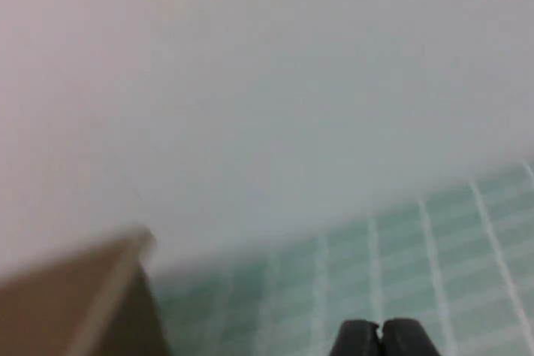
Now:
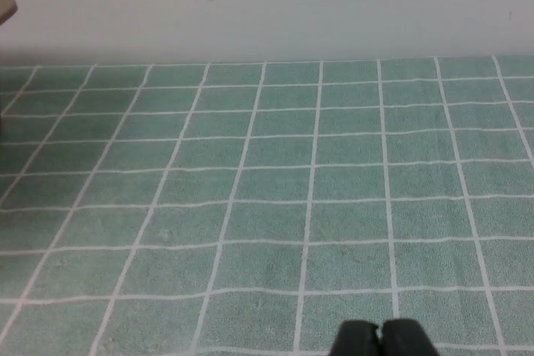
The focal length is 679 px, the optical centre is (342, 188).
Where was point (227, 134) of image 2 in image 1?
[354, 297]
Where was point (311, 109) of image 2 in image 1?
[423, 248]
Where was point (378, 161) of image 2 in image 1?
[503, 287]
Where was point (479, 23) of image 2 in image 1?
out of view
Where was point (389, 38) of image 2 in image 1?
[476, 158]
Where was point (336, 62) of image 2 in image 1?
[434, 196]
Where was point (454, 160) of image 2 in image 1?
out of view
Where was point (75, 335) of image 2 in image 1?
out of view
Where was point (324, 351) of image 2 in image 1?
out of view
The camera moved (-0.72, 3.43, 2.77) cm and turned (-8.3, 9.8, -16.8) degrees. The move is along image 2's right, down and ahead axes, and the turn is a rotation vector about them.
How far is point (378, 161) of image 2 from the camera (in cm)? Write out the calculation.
In image 1: (503, 287)
Lens distortion: small
Without the rotation = (503, 287) rotated by (8.3, -9.8, 16.8) degrees = (364, 212)
Shift in y = 212 - 161 = 51 px
Pixels from centre = 212 - 188 = 24 px
Depth = (focal length * move down - pixels from centre * move ahead) / shift = (679 * 3.43 - 24 * 2.77) / 51 = (2328.97 - 66.48) / 51 = 2262.49 / 51 = 44.4 cm
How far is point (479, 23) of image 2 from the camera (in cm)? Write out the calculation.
In image 1: out of view, so can't triangulate
Depth by eye ~ 56.1 cm
